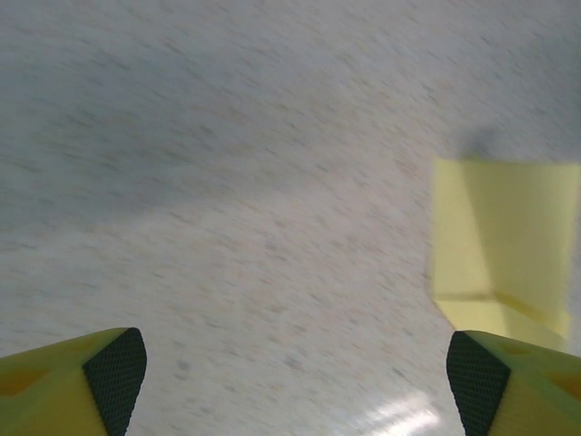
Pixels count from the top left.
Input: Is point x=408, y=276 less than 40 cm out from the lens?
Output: Yep
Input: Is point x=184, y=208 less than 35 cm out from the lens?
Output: Yep
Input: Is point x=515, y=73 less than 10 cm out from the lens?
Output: Nope
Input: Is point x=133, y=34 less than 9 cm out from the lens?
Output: Nope
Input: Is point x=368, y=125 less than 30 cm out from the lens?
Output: Yep
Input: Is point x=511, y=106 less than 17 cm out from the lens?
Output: Nope
